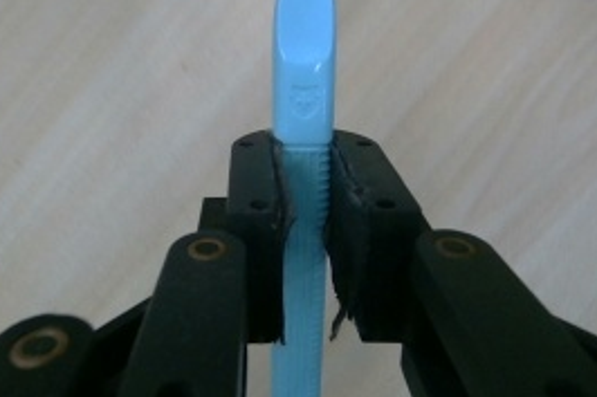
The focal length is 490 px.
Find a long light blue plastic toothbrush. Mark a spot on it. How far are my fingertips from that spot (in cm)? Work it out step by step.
Where the fingertips would meet: at (304, 169), depth: about 11.4 cm
Long light blue plastic toothbrush: at (304, 34), depth: about 9.2 cm
Ahead = object depth - fingertip depth = 9.2 - 11.4 = -2.2 cm
Right of the fingertips: about -0.2 cm
Down from the fingertips: about -2.7 cm
Total distance = sqrt(ahead^2 + right^2 + down^2) = sqrt((-2.2)^2 + (-0.2)^2 + (-2.7)^2) = 3.5 cm
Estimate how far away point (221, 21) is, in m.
0.187
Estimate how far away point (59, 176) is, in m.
0.190
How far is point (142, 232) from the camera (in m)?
0.187
